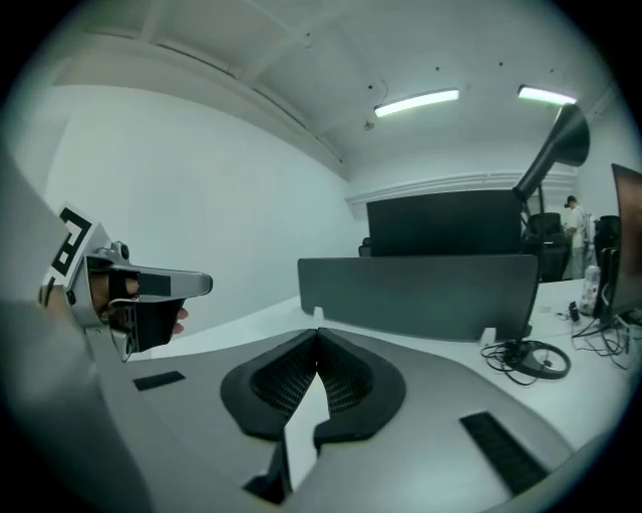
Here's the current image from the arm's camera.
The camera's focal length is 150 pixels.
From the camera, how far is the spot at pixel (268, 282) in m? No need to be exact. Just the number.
1.5
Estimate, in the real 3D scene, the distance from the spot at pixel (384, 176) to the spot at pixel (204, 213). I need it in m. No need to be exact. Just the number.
3.4
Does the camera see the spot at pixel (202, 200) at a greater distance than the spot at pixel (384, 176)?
No
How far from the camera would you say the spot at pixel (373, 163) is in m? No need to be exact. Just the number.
3.1
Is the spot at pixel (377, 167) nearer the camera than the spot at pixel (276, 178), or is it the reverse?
spot at pixel (276, 178)
